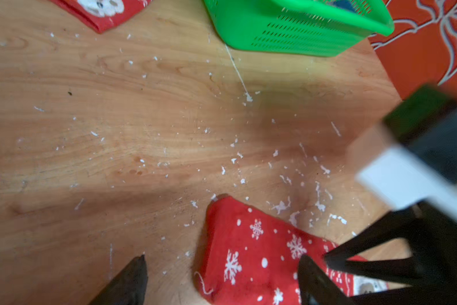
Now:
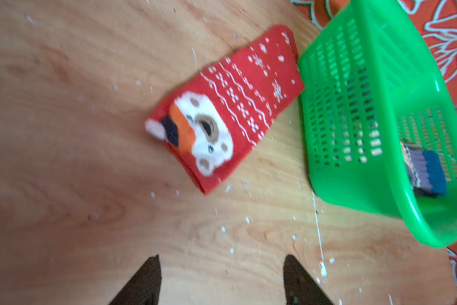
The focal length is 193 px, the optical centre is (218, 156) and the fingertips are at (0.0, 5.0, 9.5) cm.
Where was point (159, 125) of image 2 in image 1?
out of view
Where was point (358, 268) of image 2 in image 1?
[290, 100]
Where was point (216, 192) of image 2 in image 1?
[116, 37]
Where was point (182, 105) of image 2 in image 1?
out of view
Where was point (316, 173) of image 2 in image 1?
[218, 21]
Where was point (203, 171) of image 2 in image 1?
[92, 13]
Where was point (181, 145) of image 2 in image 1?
out of view
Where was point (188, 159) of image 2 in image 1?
[73, 3]
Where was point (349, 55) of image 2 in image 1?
out of view
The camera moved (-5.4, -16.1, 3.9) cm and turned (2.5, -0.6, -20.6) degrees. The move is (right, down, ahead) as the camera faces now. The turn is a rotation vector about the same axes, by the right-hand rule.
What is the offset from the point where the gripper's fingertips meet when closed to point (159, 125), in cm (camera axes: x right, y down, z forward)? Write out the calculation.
In image 1: out of view, so can't triangulate
Estimated depth ≈ 13.6 cm
Right of the camera ≈ -4.2 cm
Down from the camera ≈ -2.0 cm
From the fingertips = (right, down, depth) - fingertips = (-4.2, -2.0, 13.6) - (0.0, 5.0, 9.5) = (-4.2, -7.0, 4.1) cm
If I closed now, would that point be between the fingertips? no
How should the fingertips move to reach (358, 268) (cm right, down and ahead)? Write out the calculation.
In image 1: (290, 100)
Lens distortion: small, but non-square pixels can throw off triangulation
Estimated depth ≈ 25.4 cm
Right of the camera ≈ 18.3 cm
Down from the camera ≈ 13.7 cm
From the fingertips = (right, down, depth) - fingertips = (18.3, 13.7, 25.4) - (0.0, 5.0, 9.5) = (18.3, 8.7, 15.9) cm
If I closed now, would that point be between the fingertips? no
